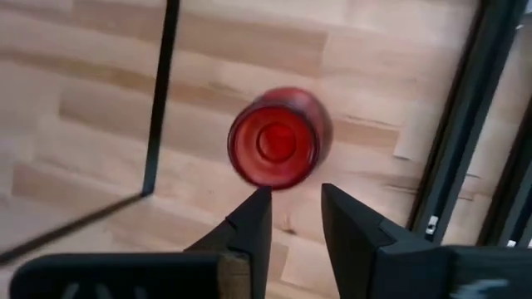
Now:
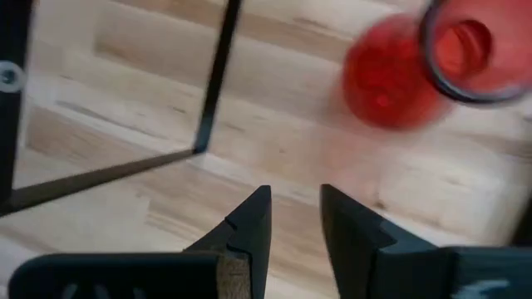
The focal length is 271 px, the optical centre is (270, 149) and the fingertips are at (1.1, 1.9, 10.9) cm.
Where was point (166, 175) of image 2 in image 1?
[125, 214]
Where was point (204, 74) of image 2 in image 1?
[145, 131]
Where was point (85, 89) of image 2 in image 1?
[55, 147]
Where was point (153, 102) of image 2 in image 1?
[108, 155]
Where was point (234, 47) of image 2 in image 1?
[167, 109]
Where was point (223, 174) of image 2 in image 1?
[168, 212]
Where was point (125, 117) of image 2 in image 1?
[87, 168]
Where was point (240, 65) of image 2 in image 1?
[172, 123]
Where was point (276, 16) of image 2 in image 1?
[196, 83]
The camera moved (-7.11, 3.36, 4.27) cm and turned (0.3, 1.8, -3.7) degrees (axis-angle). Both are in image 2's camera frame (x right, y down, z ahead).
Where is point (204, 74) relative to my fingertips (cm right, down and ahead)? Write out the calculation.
Same point in image 1: (145, 131)
Lens distortion: small
Without the rotation = (145, 131) rotated by (-0.3, -1.8, 3.7) degrees = (136, 124)
Disparity in x = 136 - 204 = -68 px
Pixels from centre = 136 - 270 = -134 px
Depth = (focal length * move right - pixels from centre * move ahead) / disparity = (271 * (-7.11) - (-134) * 4.27) / (-68) = (-1926.81 - (-572.18)) / (-68) = -1354.63 / (-68) = 19.9 cm
Right of the camera = (x - centre x) * depth / focal length = (204 - 270) * 19.9 / 271 = -4.8 cm
Down from the camera = (y - centre y) * depth / focal length = (74 - 149) * 19.9 / 271 = -5.5 cm
From the fingertips = (right, down, depth) - fingertips = (-4.8, -5.5, 19.9) - (1.1, 1.9, 10.9) = (-5.9, -7.4, 9.0) cm
Is that point where the fingertips would close? no
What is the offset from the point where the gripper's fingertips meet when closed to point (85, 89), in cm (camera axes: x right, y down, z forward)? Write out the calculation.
Same point in image 1: (55, 147)
Lens distortion: small
Without the rotation = (55, 147) rotated by (-0.3, -1.8, 3.7) degrees = (41, 134)
Disparity in y = 134 - 89 = 45 px
Pixels from centre = 134 - 149 = -15 px
Depth = (focal length * move down - pixels from centre * move ahead) / disparity = (271 * 3.36 - (-15) * 4.27) / 45 = (910.56 - (-64.05)) / 45 = 974.61 / 45 = 21.7 cm
Right of the camera ≈ -15.1 cm
Down from the camera ≈ -4.9 cm
From the fingertips = (right, down, depth) - fingertips = (-15.1, -4.9, 21.7) - (1.1, 1.9, 10.9) = (-16.2, -6.8, 10.8) cm
Is that point where the fingertips would close? no
